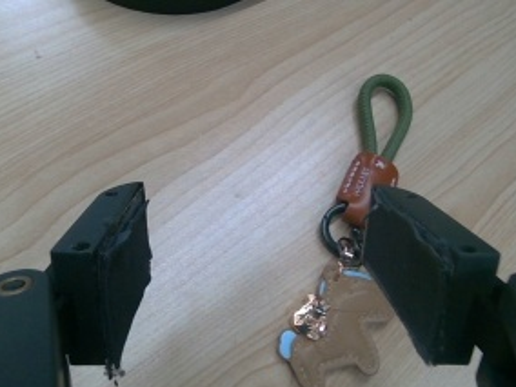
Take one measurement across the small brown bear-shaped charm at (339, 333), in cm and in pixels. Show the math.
True size ≈ 4.0 cm
Endpoints: (301, 307), (379, 360)
Size in the image = sqrt((379 - 301)^2 + (360 - 307)^2) = 94 px
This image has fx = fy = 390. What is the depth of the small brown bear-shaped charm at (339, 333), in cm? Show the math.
Depth = focal length * true size / size in the image = 390 * 4.0 / 94 = 16.6 cm
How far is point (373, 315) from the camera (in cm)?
17.8
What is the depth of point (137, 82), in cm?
22.1
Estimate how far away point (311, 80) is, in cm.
23.7
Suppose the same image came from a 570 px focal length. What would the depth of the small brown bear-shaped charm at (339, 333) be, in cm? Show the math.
Depth = focal length * true size / size in the image = 570 * 4.0 / 94 = 24.3 cm
